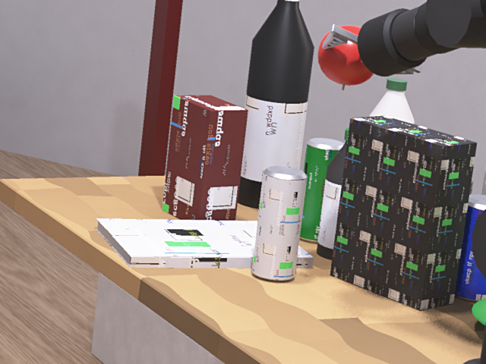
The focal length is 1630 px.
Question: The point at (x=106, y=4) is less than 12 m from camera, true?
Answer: yep

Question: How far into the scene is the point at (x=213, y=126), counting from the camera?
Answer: The camera is 2.14 m from the point at (x=213, y=126).

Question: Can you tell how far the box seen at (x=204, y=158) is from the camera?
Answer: Somewhere near 2.15 m.

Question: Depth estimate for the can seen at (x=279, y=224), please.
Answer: Looks like 1.95 m.

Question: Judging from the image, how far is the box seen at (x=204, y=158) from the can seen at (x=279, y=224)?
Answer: approx 0.23 m

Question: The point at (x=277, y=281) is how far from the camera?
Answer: 1.97 m.

